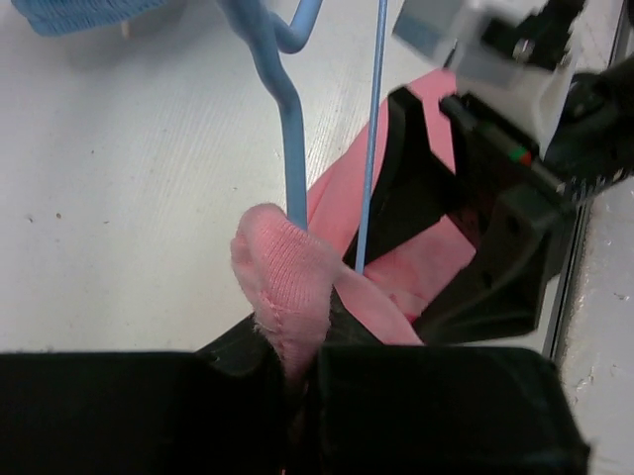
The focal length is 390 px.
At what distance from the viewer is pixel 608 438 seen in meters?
0.354

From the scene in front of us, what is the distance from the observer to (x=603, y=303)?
0.372 meters

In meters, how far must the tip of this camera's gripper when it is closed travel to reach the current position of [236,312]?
0.235

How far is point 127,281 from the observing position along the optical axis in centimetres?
36.9

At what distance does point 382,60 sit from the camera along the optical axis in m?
0.396

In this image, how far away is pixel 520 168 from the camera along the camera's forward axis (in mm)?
154

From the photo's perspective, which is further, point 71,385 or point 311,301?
point 311,301

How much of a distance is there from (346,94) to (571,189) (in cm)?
28.8

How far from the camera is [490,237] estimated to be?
0.165m

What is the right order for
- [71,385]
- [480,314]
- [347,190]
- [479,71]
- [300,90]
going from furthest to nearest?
[300,90] → [347,190] → [480,314] → [479,71] → [71,385]

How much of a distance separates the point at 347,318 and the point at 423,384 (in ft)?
0.221

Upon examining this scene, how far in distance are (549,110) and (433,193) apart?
0.093 m

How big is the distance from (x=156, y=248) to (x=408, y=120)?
0.912 ft

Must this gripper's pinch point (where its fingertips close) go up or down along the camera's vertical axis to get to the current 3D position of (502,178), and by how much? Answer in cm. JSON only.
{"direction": "up", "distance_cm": 4.3}

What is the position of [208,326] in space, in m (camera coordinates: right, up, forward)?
(-0.103, -0.083, 0.365)

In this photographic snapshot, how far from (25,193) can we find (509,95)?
0.426 meters

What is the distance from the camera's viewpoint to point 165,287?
369mm

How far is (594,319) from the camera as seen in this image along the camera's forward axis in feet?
1.212

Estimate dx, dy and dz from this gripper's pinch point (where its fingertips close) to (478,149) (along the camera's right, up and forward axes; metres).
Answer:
(0.080, 0.057, 0.030)

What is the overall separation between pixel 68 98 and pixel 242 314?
10.95 inches

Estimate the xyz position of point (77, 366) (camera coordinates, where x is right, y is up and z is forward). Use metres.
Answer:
(-0.022, -0.012, 0.035)

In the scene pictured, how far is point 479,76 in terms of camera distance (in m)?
0.140

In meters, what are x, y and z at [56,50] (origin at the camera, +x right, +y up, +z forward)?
(-0.266, 0.190, 0.396)

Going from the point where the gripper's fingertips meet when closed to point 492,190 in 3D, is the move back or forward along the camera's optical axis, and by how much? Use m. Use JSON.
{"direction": "forward", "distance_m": 0.036}

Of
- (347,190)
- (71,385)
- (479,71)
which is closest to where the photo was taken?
(71,385)

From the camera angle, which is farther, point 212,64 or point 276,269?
point 212,64

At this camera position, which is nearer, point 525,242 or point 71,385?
point 71,385
